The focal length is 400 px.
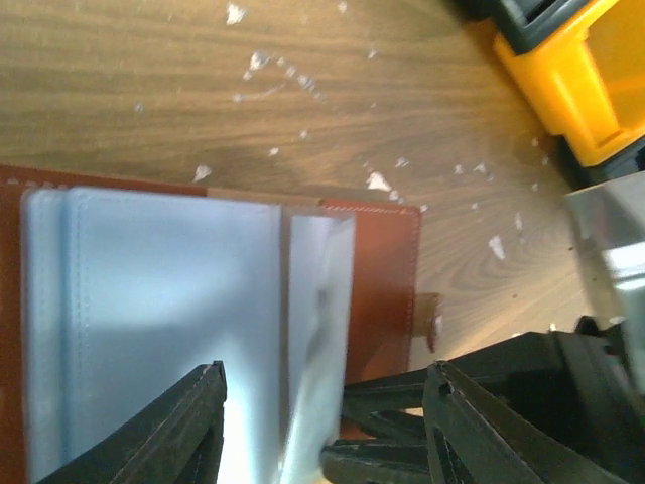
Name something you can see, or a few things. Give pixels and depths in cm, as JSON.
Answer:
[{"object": "pale blue-grey inner pocket", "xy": [171, 303], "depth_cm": 10.6}]

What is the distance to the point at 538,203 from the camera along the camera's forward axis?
0.934 feet

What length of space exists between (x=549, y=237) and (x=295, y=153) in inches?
9.64

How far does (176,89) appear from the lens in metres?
0.114

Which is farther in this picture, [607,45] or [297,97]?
[607,45]

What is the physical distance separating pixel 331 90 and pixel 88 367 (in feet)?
0.402

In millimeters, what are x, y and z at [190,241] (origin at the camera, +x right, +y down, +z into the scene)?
(-36, -1, 109)

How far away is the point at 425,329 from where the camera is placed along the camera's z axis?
0.610 ft

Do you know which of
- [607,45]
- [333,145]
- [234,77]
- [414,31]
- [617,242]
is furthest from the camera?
[607,45]

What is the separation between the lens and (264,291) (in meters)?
0.126

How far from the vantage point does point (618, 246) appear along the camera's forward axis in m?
0.090

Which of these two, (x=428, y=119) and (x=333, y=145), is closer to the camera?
(x=333, y=145)

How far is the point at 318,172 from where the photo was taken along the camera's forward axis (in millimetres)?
150

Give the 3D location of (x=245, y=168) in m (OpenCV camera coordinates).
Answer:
(-0.025, -0.025, 0.129)

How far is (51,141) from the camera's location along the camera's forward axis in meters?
0.095

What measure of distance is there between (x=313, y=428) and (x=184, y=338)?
5.6cm

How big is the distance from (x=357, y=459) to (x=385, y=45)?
0.163 metres

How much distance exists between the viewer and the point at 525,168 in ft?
0.883
